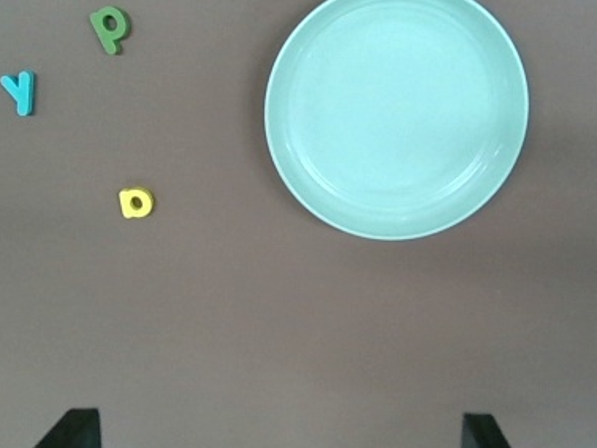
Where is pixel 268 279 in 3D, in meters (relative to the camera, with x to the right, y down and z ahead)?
(-0.026, 0.048, 0.538)

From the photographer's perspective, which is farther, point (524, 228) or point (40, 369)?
point (40, 369)

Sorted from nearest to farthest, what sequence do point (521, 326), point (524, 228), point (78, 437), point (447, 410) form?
point (78, 437)
point (524, 228)
point (521, 326)
point (447, 410)

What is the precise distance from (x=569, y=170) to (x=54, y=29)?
0.420 meters

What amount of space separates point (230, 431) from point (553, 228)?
35.5 centimetres

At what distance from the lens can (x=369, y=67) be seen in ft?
1.513

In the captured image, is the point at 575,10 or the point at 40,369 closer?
the point at 575,10

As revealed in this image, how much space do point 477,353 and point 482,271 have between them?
0.083 metres

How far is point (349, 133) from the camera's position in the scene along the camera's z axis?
481mm

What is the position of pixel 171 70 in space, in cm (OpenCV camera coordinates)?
(-9.8, -11.9, 47.5)

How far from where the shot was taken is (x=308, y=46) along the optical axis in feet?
1.479

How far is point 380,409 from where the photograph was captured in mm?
584

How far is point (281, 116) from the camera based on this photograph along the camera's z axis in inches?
18.44

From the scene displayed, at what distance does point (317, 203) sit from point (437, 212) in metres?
0.097

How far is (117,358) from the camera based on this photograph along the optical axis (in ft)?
1.888

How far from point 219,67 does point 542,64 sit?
0.249 meters

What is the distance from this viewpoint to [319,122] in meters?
0.477

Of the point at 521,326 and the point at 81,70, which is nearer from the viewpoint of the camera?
the point at 81,70

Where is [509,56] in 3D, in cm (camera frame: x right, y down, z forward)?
(15.3, -12.2, 43.4)

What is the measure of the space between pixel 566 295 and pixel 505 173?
14.2cm

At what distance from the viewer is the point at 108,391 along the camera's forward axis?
59.0 cm

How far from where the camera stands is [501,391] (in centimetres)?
57.0

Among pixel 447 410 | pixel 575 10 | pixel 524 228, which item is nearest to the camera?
pixel 575 10
